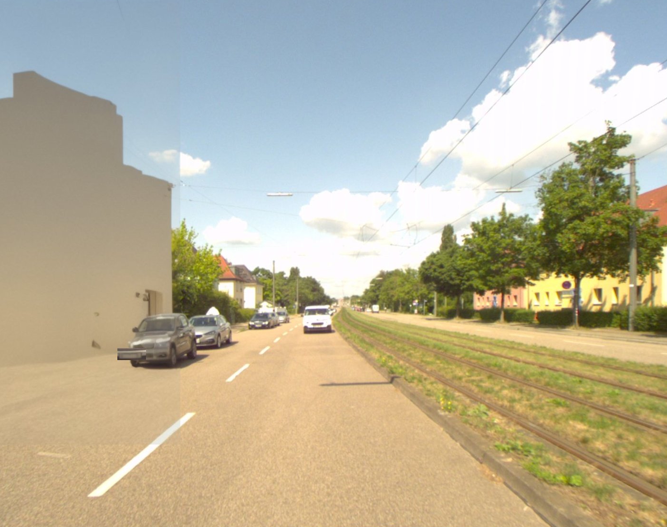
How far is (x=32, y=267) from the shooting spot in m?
19.6

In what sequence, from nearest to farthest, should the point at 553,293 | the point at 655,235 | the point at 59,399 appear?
1. the point at 59,399
2. the point at 655,235
3. the point at 553,293

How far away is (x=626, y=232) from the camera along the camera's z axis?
2768cm

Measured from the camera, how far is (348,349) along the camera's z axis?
58.9 feet

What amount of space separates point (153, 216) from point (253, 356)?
22.4 meters

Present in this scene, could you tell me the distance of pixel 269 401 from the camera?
25.1 ft

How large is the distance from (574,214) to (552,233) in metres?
2.00

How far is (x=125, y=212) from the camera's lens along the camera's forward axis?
41.7m

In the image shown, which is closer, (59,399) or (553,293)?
(59,399)

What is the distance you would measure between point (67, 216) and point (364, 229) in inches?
656

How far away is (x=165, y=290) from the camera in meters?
31.9

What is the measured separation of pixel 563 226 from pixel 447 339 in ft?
47.1

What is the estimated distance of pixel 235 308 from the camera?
49.6 metres

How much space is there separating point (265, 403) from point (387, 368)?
464 centimetres

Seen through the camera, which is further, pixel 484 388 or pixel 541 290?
pixel 541 290

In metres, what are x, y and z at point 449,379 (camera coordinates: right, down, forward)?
(2.62, 2.69, 9.91)

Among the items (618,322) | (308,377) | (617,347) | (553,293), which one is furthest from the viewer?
(553,293)

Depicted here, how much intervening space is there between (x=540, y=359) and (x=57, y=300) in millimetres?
22079

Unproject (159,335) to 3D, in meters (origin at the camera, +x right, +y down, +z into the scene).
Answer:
(-4.89, 2.04, 11.66)

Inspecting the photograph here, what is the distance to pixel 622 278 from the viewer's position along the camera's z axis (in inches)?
1184

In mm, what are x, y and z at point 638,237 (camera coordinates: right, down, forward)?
(18796, -1436, 28668)

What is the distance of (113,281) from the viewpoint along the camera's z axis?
27886 mm

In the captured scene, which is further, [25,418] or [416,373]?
[416,373]
